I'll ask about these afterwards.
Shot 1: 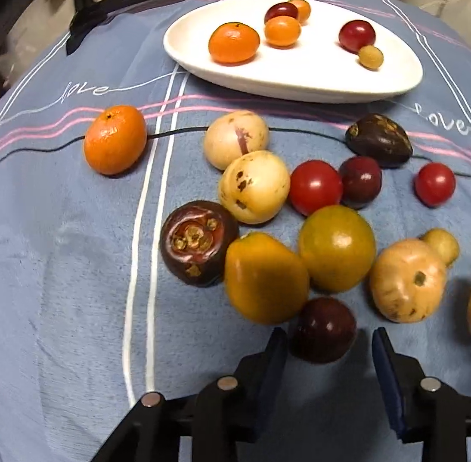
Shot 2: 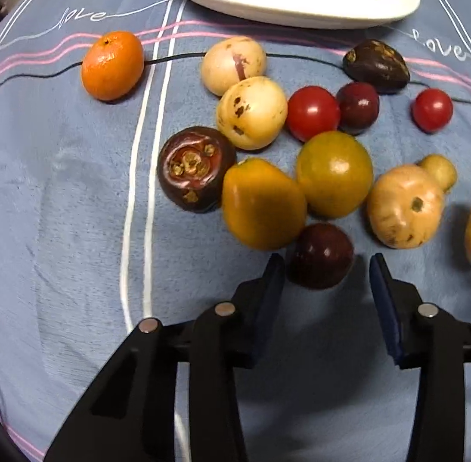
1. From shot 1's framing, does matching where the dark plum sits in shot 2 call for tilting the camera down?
Yes
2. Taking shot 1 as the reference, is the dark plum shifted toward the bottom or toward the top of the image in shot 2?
Toward the top
